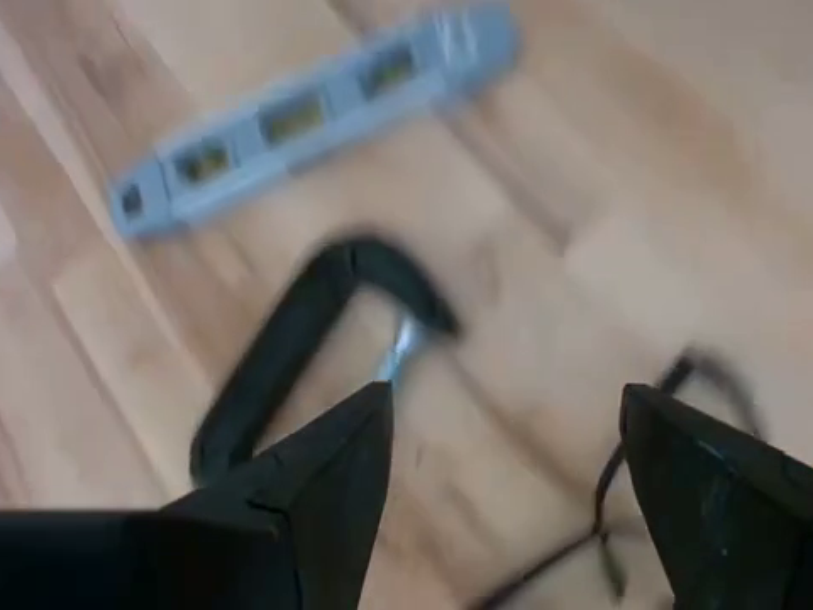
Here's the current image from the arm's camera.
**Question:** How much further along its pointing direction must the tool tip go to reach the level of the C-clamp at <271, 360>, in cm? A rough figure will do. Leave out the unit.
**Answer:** 14

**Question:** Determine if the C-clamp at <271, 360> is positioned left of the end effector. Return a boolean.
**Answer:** True

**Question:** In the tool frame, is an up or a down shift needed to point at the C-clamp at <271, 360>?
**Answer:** down

